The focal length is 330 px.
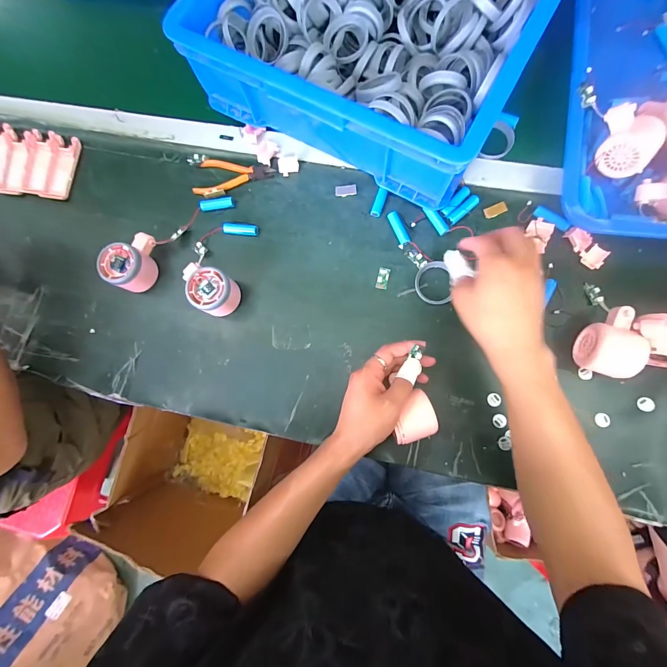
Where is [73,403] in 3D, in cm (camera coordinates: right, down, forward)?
(-49.1, 13.2, 61.4)

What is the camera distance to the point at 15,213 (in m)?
0.495

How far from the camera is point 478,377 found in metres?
0.428

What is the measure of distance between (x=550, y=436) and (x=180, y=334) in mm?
464

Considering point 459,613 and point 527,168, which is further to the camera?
point 527,168

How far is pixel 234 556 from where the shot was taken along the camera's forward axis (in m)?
0.348

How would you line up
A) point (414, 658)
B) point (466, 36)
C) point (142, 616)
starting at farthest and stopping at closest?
point (466, 36), point (142, 616), point (414, 658)

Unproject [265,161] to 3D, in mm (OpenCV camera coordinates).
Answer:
(-102, -258, 486)

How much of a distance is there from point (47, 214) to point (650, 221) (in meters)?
0.848

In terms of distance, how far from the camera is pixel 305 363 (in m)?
0.451

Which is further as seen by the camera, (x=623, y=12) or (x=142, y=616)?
(x=623, y=12)

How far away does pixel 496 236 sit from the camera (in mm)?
355

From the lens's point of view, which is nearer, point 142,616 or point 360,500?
point 142,616

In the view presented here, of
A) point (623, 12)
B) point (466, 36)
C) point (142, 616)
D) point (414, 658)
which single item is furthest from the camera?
point (623, 12)

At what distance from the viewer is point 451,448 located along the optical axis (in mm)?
416

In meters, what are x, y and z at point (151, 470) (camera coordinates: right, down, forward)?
(-0.477, 0.358, 0.854)

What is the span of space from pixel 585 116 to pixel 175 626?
0.738m

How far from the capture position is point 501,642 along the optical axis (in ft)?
0.979

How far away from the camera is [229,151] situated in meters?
0.496

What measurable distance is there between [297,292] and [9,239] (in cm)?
44.8

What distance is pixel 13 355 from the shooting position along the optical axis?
0.474 meters

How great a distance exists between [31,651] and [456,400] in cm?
137.7

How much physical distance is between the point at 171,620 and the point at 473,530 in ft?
1.355
